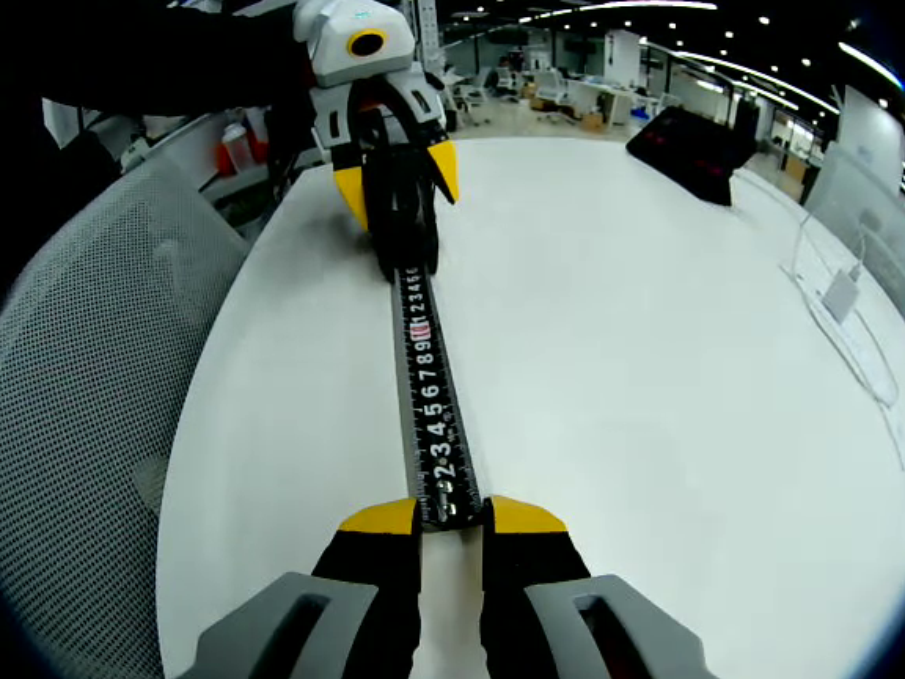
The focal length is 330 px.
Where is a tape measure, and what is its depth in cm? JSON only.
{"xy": [443, 488], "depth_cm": 11.7}
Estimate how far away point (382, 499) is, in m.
0.127
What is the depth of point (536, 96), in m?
3.534
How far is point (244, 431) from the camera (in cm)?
15.1
